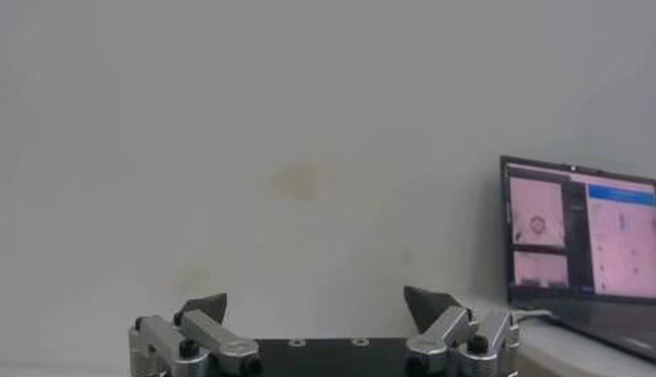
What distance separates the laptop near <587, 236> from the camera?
815 millimetres

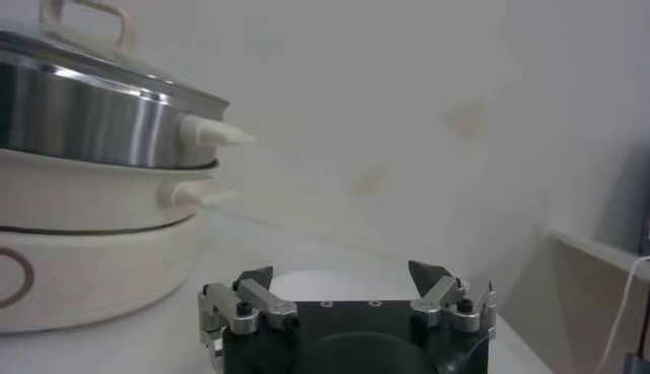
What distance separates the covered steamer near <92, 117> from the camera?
242 millimetres

